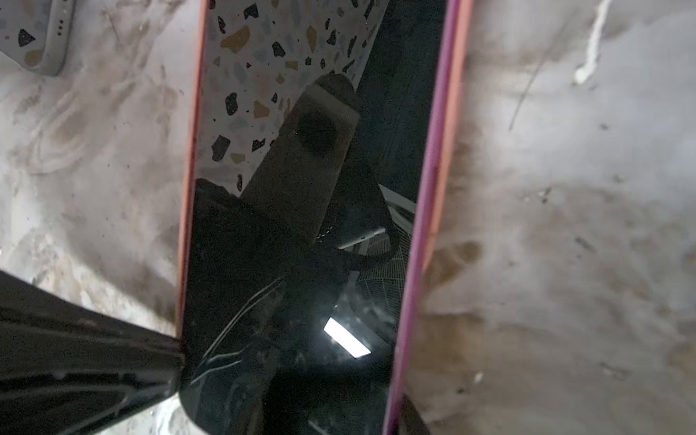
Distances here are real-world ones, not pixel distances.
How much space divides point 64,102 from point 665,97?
19.8 centimetres

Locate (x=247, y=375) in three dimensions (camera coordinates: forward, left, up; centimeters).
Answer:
(9.9, 2.8, -4.2)

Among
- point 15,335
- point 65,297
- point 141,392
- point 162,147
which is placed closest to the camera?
point 15,335

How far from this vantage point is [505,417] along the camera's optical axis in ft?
0.299

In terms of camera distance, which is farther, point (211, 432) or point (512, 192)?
point (211, 432)

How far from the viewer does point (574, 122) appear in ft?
0.260

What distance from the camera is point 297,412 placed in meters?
0.091

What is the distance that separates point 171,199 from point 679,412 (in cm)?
14.8

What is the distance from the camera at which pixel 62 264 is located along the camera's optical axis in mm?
156

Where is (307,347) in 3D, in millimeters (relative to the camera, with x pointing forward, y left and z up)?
(92, 11, -31)

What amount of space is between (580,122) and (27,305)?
0.451ft

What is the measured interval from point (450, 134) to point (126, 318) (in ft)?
0.463

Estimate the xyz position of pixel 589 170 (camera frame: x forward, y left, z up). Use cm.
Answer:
(7.9, -5.1, 0.9)

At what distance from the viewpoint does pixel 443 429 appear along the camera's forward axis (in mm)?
97

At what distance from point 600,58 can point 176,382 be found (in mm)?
136

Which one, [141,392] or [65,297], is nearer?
[141,392]

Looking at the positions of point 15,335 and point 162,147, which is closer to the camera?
point 15,335

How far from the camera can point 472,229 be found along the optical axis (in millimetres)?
89

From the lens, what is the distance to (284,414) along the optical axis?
0.092 metres

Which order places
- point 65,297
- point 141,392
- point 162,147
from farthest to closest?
point 65,297
point 162,147
point 141,392

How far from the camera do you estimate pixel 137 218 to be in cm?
13.4

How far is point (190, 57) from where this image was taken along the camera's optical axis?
4.58 inches

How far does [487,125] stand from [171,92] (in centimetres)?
10.3
